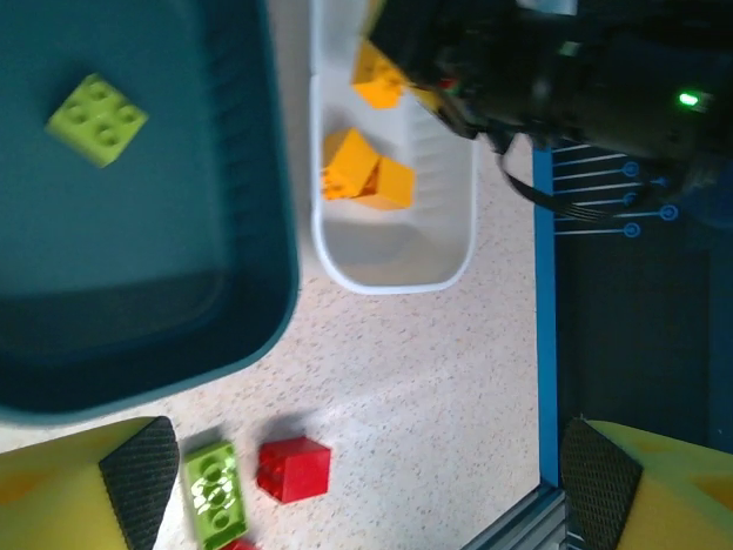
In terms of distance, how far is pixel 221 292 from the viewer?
0.958 ft

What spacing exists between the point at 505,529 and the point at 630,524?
55.9 centimetres

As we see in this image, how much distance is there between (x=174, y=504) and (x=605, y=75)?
1.087ft

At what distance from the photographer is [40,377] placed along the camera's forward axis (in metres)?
0.217

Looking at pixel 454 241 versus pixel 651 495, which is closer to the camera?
pixel 651 495

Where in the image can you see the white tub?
(392,273)

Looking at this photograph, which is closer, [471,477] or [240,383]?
[240,383]

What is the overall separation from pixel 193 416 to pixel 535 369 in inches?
17.31

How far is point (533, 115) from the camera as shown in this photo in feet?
0.748

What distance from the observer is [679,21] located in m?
0.190

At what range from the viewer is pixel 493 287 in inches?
20.27

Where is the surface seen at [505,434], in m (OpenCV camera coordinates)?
(0.164, 0.188, 0.539)

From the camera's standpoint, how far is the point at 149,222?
0.264 meters

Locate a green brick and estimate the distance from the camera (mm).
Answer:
[96,119], 228 mm

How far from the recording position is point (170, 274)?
10.73 inches

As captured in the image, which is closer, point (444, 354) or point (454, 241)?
point (454, 241)

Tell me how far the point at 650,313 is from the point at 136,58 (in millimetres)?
582

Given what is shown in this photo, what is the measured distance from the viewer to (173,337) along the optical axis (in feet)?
0.881

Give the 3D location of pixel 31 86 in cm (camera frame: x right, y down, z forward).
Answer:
(-16.8, -9.4, 22.5)
